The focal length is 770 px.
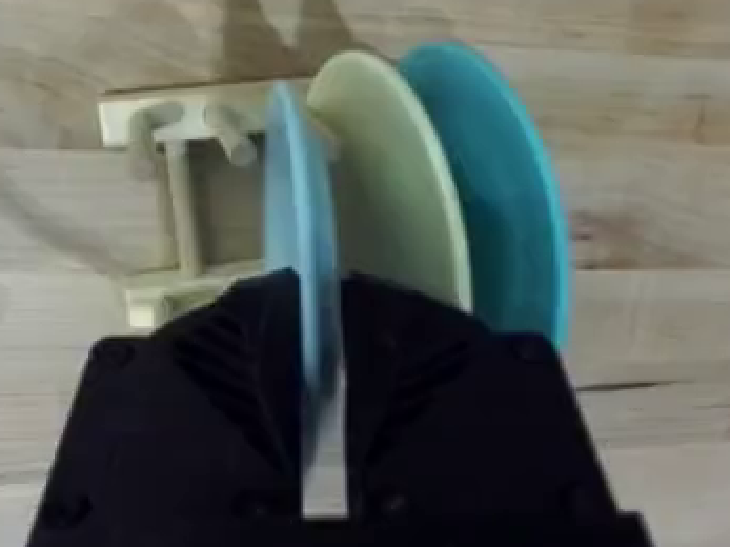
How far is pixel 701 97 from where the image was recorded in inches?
12.62

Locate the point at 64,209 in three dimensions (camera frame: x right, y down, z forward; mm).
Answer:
(-107, -23, 268)

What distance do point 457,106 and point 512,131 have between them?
2.1 centimetres

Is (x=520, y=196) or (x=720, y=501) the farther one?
(x=720, y=501)

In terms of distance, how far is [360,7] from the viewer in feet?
0.886

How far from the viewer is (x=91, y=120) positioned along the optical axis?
25.9 cm

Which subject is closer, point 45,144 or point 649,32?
point 45,144

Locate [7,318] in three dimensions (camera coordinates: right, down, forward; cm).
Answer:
(-13.2, 1.7, 27.7)

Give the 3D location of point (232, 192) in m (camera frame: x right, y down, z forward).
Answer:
(-0.049, -0.030, 0.281)

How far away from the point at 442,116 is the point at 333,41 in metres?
0.066

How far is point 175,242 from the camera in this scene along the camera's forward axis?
28.2cm

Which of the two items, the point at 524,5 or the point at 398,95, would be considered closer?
the point at 398,95

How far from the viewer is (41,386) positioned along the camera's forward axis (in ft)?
0.951

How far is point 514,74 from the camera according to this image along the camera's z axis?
11.63 inches

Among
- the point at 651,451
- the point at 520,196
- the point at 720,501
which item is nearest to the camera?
the point at 520,196

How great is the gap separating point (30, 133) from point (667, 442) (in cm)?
31.8

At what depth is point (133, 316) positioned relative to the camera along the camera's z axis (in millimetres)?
280

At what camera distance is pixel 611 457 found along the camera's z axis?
1.243 feet

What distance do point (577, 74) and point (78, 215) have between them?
0.645 feet

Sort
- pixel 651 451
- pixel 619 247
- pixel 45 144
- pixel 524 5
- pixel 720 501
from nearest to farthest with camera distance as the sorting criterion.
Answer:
pixel 45 144, pixel 524 5, pixel 619 247, pixel 651 451, pixel 720 501

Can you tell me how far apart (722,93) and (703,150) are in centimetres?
2.4

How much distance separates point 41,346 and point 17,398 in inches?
0.94

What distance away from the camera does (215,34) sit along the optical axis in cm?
26.0
